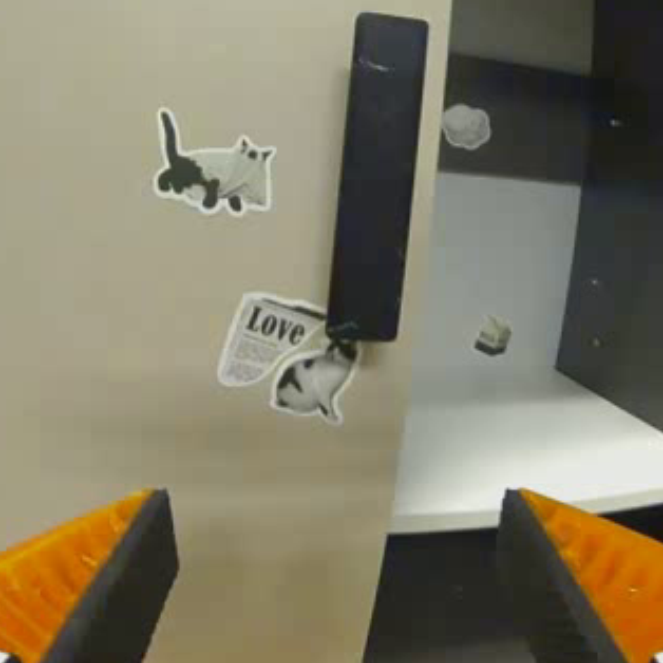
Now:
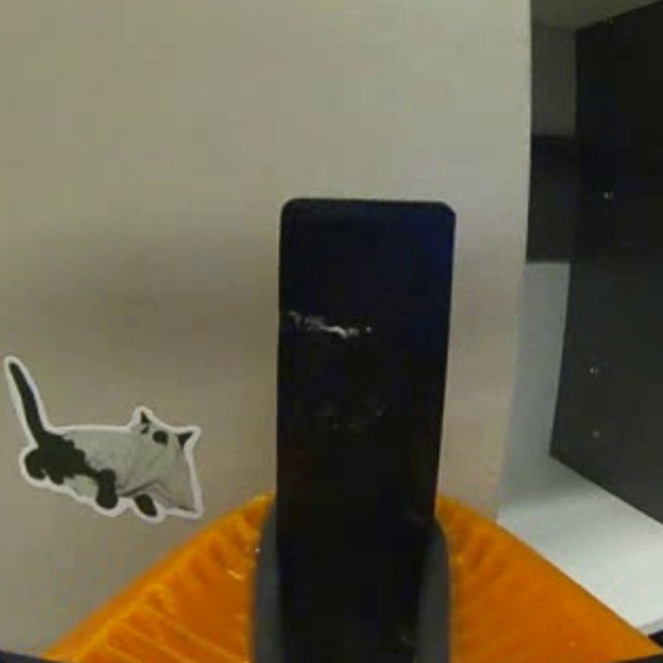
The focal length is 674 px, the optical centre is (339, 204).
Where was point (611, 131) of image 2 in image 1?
[619, 71]
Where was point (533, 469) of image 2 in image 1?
[531, 381]
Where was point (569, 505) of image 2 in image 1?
[556, 408]
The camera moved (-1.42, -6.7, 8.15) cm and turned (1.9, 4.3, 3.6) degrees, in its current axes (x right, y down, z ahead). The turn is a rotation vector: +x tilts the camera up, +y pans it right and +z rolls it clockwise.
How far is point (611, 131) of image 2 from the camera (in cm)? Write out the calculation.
In image 1: (619, 71)
Lens distortion: too large to triangulate
Depth ≈ 50.3 cm
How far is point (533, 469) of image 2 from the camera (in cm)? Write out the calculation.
In image 1: (531, 381)
Lens distortion: too large to triangulate
Depth ≈ 54.2 cm
